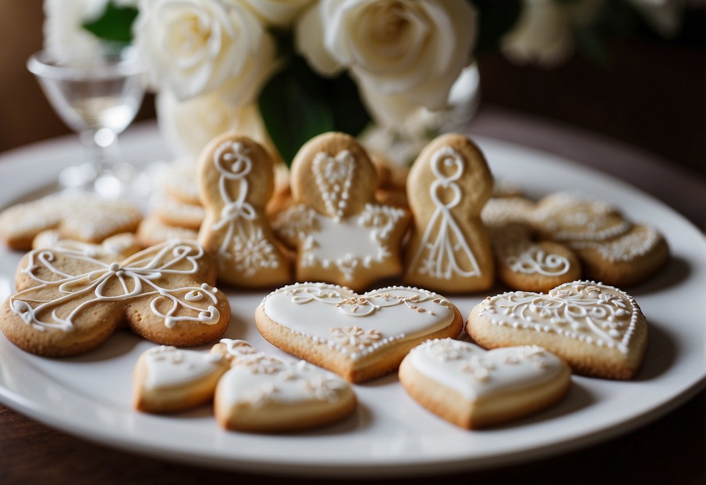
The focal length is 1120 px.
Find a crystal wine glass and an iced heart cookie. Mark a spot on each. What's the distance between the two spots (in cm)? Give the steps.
Crystal wine glass: pixel (95, 109), depth ≈ 57.5 cm
Iced heart cookie: pixel (354, 325), depth ≈ 42.2 cm
Gap across the image ≈ 16.6 cm
Depth gap = 57.5 - 42.2 = 15.3 cm
Distance = sqrt(gap across the image^2 + depth gap^2) = sqrt(16.6^2 + 15.3^2) = 22.6 cm
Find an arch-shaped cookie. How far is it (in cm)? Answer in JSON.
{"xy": [449, 217], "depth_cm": 47.5}
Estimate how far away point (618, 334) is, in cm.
41.5
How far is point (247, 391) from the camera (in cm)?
38.6
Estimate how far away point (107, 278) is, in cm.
44.6
